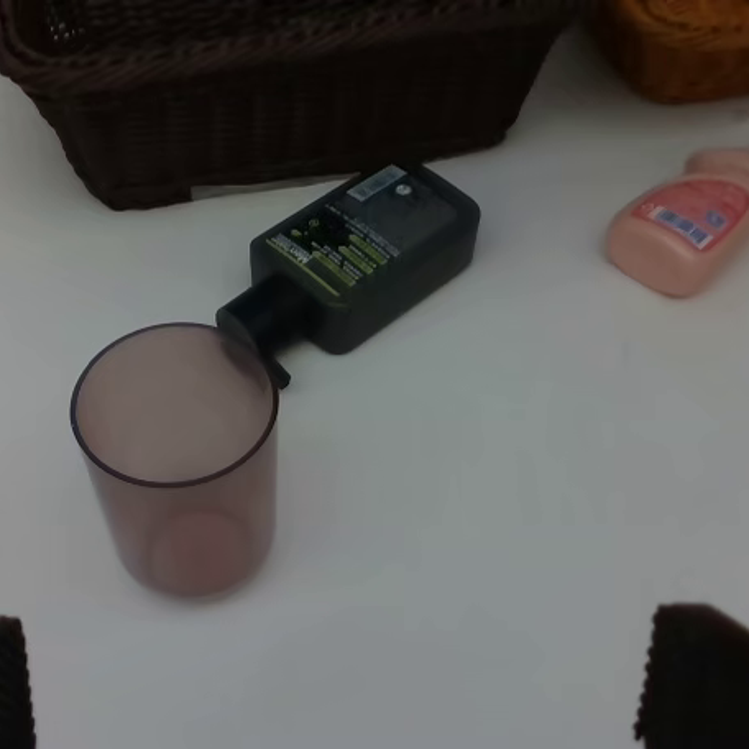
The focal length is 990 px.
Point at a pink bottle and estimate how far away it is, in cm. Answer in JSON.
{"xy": [672, 238], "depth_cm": 47.6}
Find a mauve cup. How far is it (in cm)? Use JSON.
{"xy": [173, 414], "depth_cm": 37.8}
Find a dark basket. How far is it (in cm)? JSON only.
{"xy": [170, 97], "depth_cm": 46.7}
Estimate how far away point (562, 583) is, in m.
0.399
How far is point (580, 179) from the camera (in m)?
0.553
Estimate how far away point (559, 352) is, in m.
0.476
